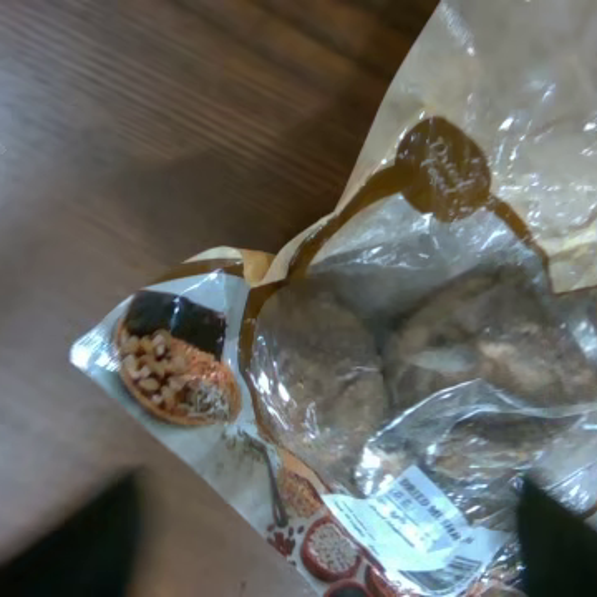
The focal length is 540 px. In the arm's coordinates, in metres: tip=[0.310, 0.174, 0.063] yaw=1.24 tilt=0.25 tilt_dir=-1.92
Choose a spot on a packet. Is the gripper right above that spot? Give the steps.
Packet: at (559, 314)
Going straight down, the gripper lands at: (366, 375)
Gap right in the picture ≈ 0.044 m
Gap up in the picture ≈ 0.015 m
Picture right, in the arm's axes = (cos(yaw), sin(yaw)) = (cos(1.24), sin(1.24)) = (0.325, 0.946)
Picture up, in the arm's axes = (-sin(yaw), cos(yaw)) = (-0.946, 0.325)
Move = gap right × picture right + gap up × picture up = 0.044 × (0.325, 0.946) + 0.015 × (-0.946, 0.325) = (0.000, 0.046) m
Target = tip + move = (0.310, 0.174) + (0.000, 0.046) = (0.310, 0.220) m
Length of the move = √(0.000² + 0.046²) = 0.046 m
Lined up (within 0.02 m)? 0.046 ≥ 0.02, so no
